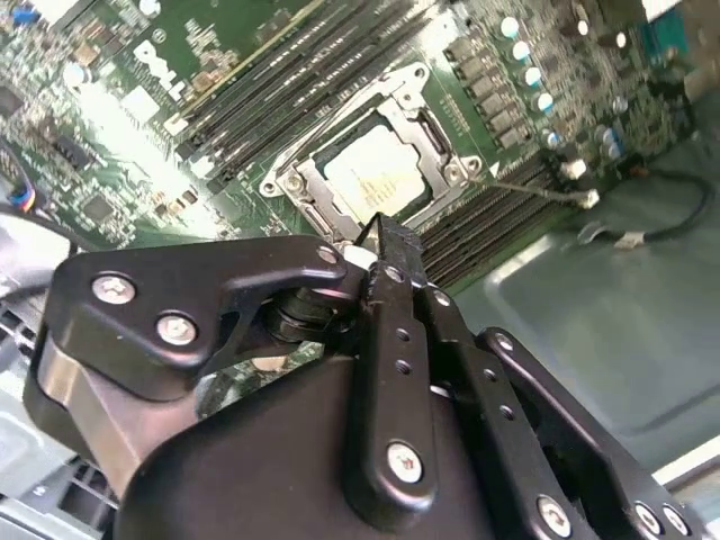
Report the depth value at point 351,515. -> 0.061 m
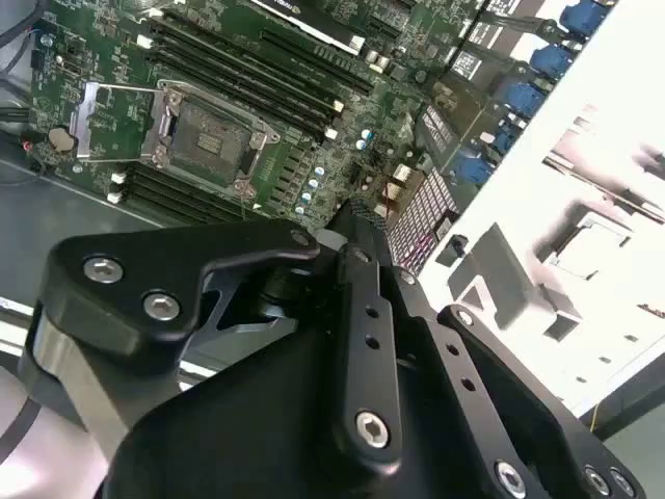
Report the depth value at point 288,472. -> 0.061 m
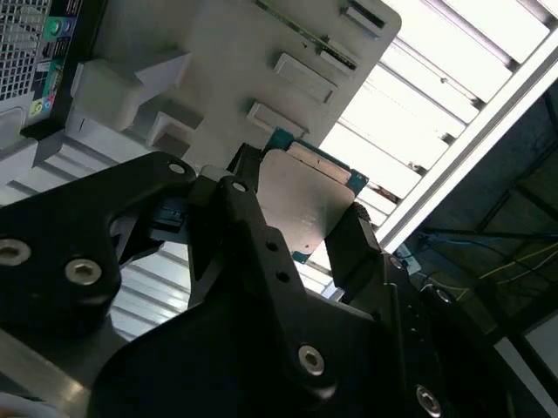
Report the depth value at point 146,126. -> 0.328 m
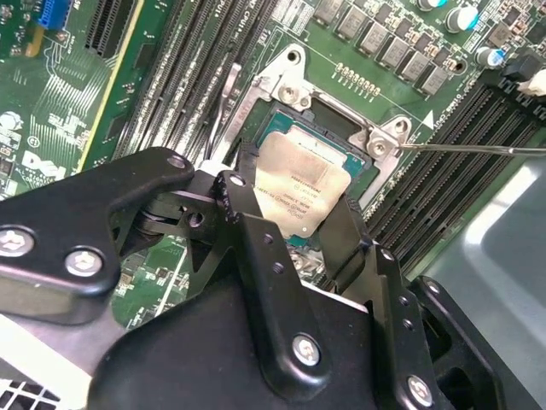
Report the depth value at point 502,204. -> 0.166 m
